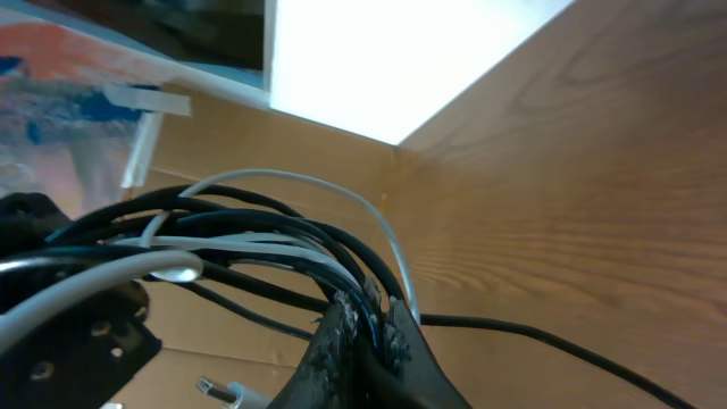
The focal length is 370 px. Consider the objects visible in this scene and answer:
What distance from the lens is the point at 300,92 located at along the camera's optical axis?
2.831 ft

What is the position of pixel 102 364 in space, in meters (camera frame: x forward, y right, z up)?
(0.156, -0.110, -0.069)

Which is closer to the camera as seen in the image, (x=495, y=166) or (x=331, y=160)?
(x=495, y=166)

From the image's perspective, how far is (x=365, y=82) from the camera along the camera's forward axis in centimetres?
74.1

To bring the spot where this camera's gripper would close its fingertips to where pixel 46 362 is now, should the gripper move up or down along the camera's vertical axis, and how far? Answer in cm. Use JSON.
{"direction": "down", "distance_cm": 2.5}

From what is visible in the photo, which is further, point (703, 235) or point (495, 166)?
point (495, 166)

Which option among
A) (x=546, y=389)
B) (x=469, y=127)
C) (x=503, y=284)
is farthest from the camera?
(x=469, y=127)

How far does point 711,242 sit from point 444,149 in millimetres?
474

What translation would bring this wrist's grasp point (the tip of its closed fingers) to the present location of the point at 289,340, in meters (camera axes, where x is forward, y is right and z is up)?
(0.795, -0.172, -0.298)

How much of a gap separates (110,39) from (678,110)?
1.08 m

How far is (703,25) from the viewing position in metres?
0.28

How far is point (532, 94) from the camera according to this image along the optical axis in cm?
46.7

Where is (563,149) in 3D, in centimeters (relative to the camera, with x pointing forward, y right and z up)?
(38.9, 21.7, 5.7)

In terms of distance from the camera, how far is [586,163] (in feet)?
1.16

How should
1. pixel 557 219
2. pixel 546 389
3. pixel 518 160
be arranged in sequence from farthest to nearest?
pixel 518 160 → pixel 557 219 → pixel 546 389

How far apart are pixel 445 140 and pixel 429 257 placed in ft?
0.74

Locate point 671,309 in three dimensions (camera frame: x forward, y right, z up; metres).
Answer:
(0.251, 0.215, -0.074)

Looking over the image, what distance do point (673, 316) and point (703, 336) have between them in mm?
20

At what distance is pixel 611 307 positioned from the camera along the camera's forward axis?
0.29m

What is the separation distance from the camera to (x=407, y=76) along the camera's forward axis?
684 millimetres

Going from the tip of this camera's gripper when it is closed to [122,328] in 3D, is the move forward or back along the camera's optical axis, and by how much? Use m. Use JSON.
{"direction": "forward", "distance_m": 0.065}

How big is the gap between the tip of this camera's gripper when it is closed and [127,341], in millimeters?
130

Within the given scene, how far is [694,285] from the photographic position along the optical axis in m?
0.24

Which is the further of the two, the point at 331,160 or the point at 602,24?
the point at 331,160

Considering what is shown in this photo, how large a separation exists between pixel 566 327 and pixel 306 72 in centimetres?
65.0

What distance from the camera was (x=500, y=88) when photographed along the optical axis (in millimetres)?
550

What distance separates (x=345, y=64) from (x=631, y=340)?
603 mm
